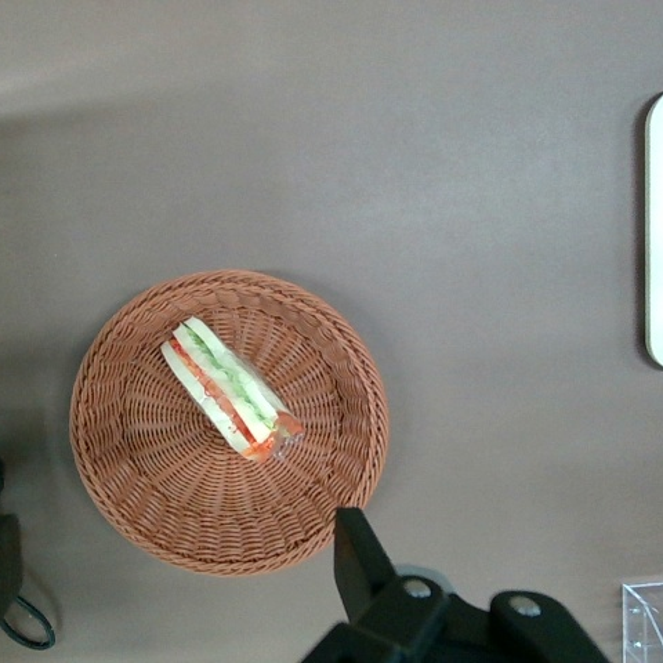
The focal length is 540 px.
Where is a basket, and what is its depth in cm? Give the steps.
Pixel: (125, 415)
Endpoints: (118, 531), (337, 313)
Apparent size = √((337 - 118)² + (531 - 313)²) = 309 px
Actual size ≈ 29.3 cm
Depth = focal length × actual size / apparent size = 540 × 29.3 / 309 = 51.2 cm
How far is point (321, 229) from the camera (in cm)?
51.4
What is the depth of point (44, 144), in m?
0.506
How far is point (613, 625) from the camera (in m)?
0.576
